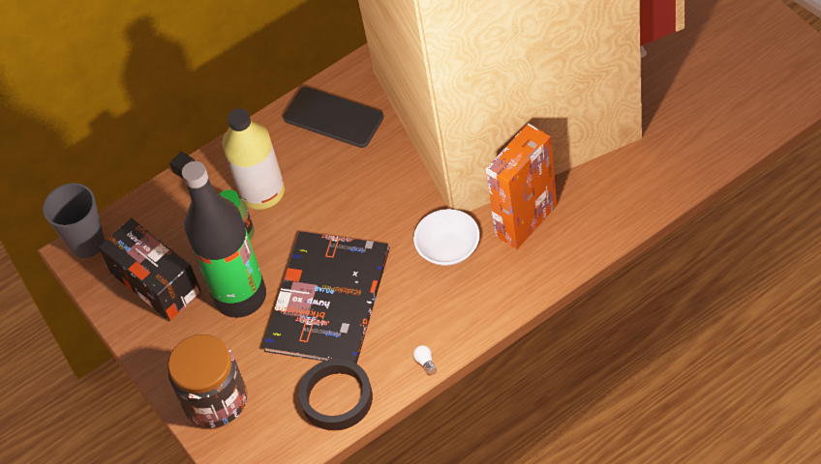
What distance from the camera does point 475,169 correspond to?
2520 millimetres

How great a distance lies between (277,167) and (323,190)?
0.082 metres

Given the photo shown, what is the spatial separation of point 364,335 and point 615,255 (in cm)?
36.3

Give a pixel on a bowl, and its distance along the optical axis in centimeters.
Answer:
(446, 237), 256.8 centimeters

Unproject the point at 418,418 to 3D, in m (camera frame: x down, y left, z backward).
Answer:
(0.338, -0.015, -3.325)

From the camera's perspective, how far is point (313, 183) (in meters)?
2.651

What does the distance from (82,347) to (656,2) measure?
1.433m

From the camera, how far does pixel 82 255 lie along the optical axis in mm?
2618

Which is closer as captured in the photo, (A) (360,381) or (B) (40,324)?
(A) (360,381)

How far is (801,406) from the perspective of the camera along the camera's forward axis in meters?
3.249

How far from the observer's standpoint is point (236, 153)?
8.308 ft

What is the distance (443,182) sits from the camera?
254.4 cm

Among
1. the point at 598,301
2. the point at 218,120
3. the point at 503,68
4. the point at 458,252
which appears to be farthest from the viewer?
the point at 598,301

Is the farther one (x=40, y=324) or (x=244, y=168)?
(x=40, y=324)

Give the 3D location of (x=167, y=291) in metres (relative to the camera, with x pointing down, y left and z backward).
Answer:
(0.081, 0.331, -2.504)

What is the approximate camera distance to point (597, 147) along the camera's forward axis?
8.528 ft

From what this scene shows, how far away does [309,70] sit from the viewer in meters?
3.247

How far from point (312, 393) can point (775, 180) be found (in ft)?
4.542
